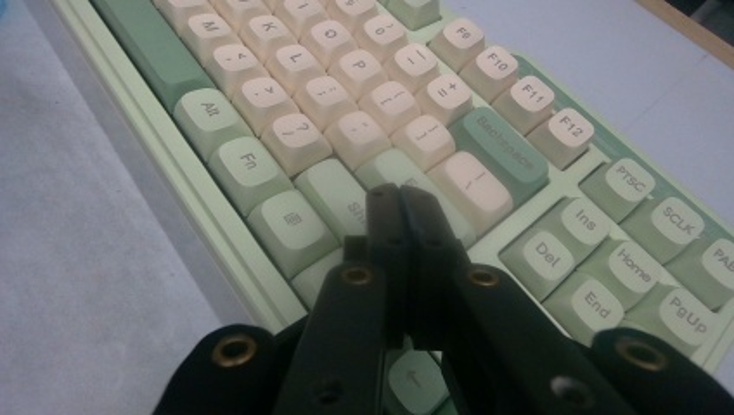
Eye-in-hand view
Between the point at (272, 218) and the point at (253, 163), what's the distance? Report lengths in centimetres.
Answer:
about 2.0 cm
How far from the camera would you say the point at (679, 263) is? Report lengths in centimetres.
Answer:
about 12.3 cm
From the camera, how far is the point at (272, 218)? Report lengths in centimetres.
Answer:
about 10.5 cm
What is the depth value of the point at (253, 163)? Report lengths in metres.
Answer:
about 0.113 m
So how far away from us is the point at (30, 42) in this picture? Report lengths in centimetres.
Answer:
about 15.3 cm
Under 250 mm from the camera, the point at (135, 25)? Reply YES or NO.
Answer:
YES
